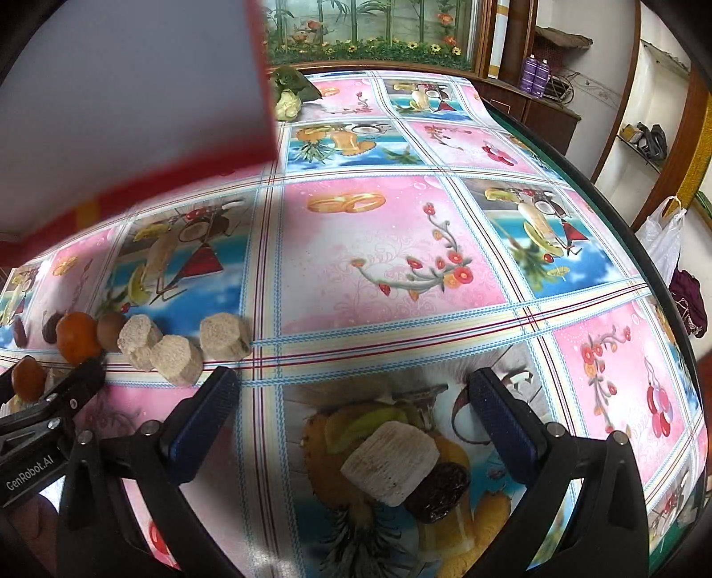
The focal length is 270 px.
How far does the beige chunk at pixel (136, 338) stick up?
roughly 0.017 m

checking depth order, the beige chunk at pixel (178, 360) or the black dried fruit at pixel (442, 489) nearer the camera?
the black dried fruit

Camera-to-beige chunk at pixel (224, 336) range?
roughly 0.111 m

